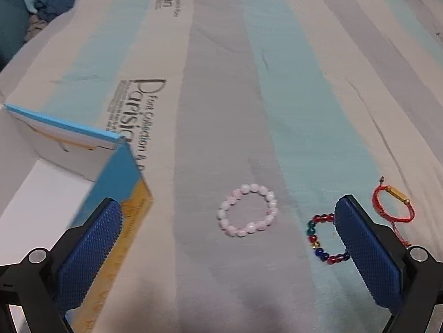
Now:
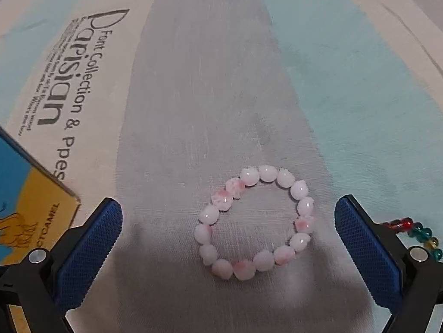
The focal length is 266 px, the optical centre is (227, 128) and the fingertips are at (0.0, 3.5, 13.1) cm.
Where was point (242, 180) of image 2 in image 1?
[241, 190]
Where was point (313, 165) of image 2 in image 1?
[279, 185]
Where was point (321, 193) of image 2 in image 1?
[282, 199]
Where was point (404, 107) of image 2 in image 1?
[343, 155]
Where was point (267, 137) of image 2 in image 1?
[255, 170]
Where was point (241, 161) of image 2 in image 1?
[241, 182]
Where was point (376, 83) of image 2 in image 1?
[328, 140]
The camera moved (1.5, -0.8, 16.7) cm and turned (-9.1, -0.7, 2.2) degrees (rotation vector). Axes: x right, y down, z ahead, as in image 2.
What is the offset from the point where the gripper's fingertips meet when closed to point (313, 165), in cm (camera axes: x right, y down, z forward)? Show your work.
Same point in image 1: (279, 185)
Lens distortion: small
With the camera's turn undone = (279, 185) rotated by (9.1, 0.7, -2.2) degrees = (283, 140)
Disparity in x = 283 − 313 = -30 px
Pixels from centre = 283 − 227 = 56 px
Depth = (focal length × move right − pixels from centre × move ahead) / disparity = (266 × 1.5 − 56 × 16.7) / (-30) = (399 − 935.2) / (-30) = -536.2 / (-30) = 17.9 cm
Right of the camera ≈ 6.1 cm
Down from the camera ≈ 2.6 cm
From the fingertips = (right, down, depth) − fingertips = (6.1, 2.6, 17.9) − (0.0, 3.5, 13.1) = (6.1, -0.9, 4.8) cm
Between the fingers? no
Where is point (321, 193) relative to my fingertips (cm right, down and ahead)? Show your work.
Same point in image 1: (282, 199)
Lens distortion: small
With the camera's turn undone = (282, 199) rotated by (9.1, 0.7, -2.2) degrees = (286, 153)
Disparity in y = 153 − 193 = -40 px
Pixels from centre = 153 − 128 = 25 px
Depth = (focal length × move down − pixels from centre × move ahead) / disparity = (266 × (-0.8) − 25 × 16.7) / (-40) = (-212.8 − 417.5) / (-40) = -630.3 / (-40) = 15.8 cm
Right of the camera ≈ 6.0 cm
Down from the camera ≈ 4.1 cm
From the fingertips = (right, down, depth) − fingertips = (6.0, 4.1, 15.8) − (0.0, 3.5, 13.1) = (6.0, 0.6, 2.7) cm
Between the fingers? no
